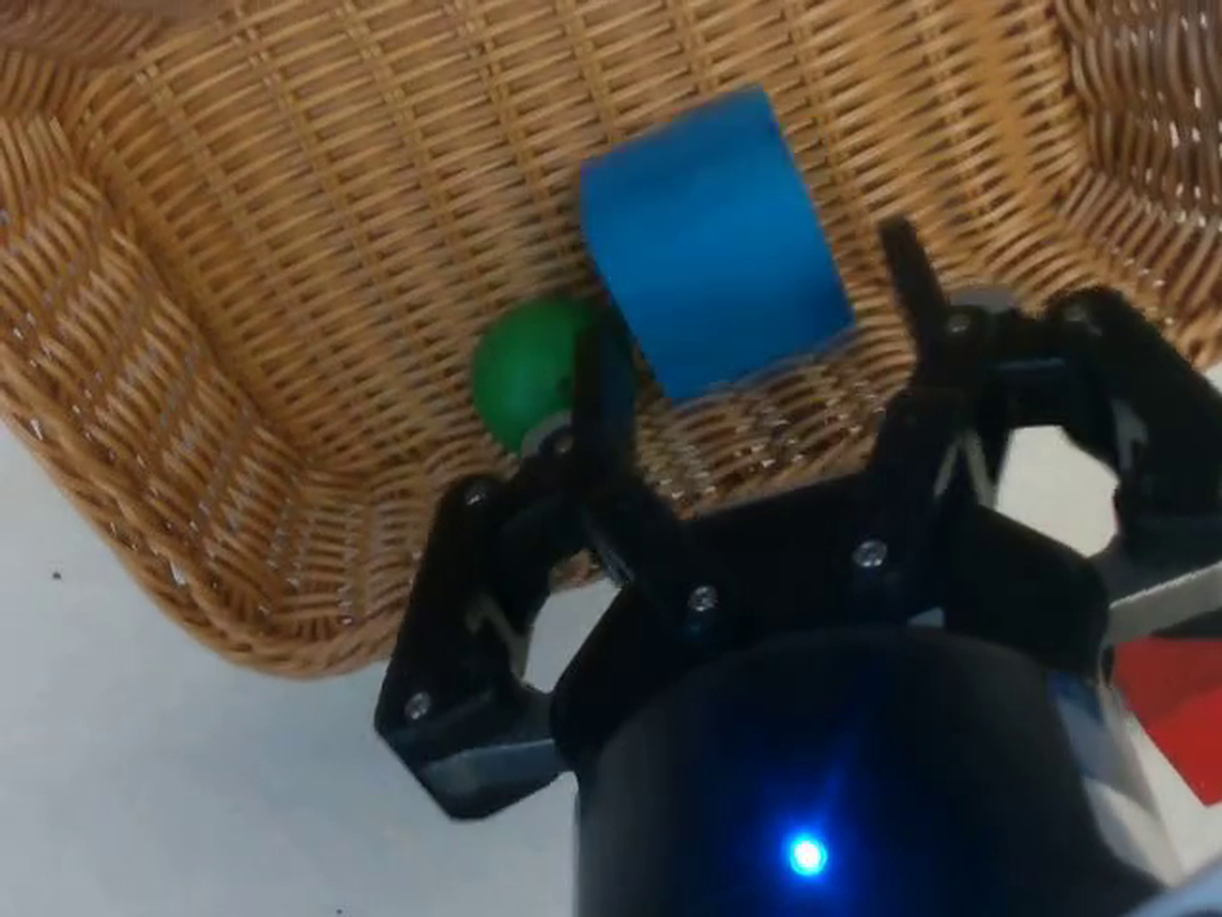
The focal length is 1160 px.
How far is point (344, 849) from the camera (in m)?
0.46
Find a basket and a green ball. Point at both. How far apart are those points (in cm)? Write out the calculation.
Basket: pixel (277, 209), depth ≈ 30.4 cm
Green ball: pixel (527, 348), depth ≈ 28.9 cm
Difference across the image ≈ 7.6 cm
Depth difference = 30.4 − 28.9 = 1.5 cm
Total distance = √(difference across the image² + depth difference²) = √(7.6² + 1.5²) = 7.7 cm
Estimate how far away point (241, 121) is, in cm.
29.3
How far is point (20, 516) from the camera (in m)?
0.37
